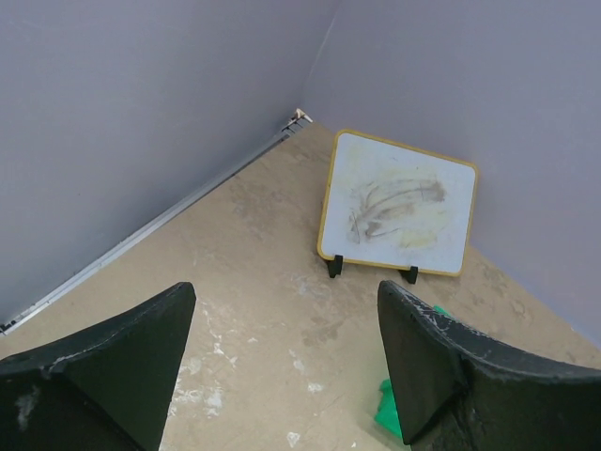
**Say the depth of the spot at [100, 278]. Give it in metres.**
It's 0.482 metres away.

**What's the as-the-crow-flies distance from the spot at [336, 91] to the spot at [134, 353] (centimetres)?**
They're about 73.1 centimetres apart.

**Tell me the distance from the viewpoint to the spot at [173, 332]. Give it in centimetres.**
12.1 centimetres from the camera.

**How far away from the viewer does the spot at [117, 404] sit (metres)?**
Depth: 0.085 metres.

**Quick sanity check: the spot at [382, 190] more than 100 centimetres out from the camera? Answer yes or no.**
no

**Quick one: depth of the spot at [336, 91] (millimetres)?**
746 millimetres.

